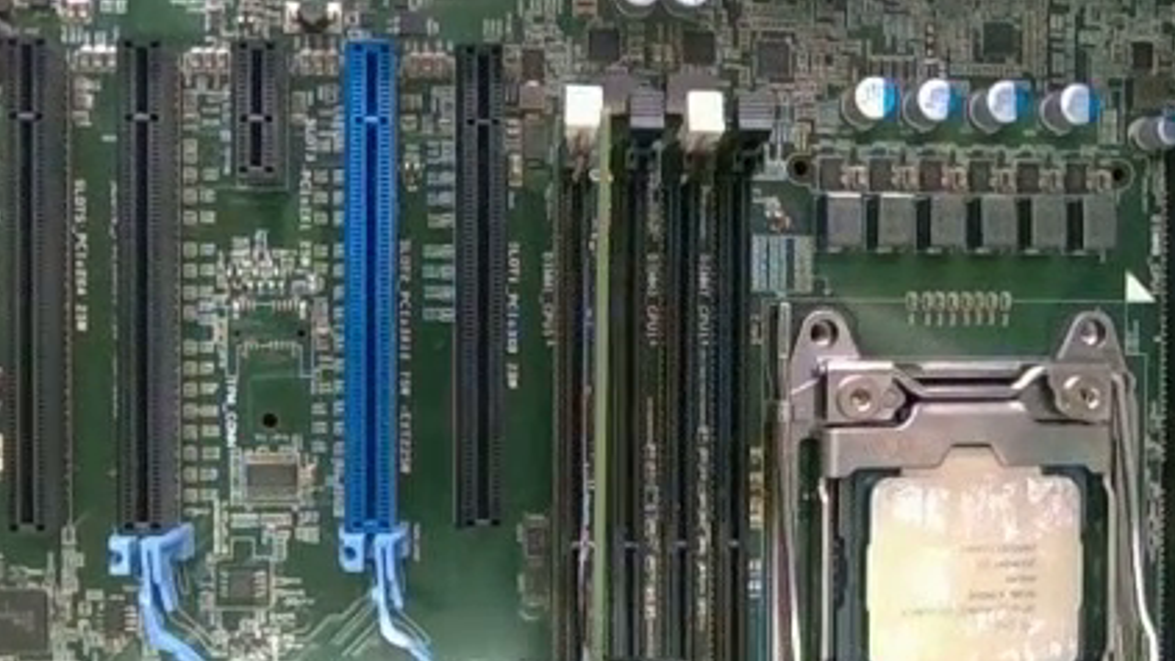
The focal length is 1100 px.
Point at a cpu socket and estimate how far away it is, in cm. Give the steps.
Pixel: (959, 587)
Opposite edges: (769, 556), (1144, 563)
Apparent size = √((1144 − 769)² + (563 − 556)²) = 375 px
Actual size ≈ 7.7 cm
Distance = focal length × actual size ÷ apparent size = 1100 × 7.7 ÷ 375 = 22.6 cm
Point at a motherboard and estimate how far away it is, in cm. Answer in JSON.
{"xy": [331, 301], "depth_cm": 21.0}
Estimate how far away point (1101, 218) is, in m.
0.215
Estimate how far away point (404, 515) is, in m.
0.211
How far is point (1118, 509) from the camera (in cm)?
22.0
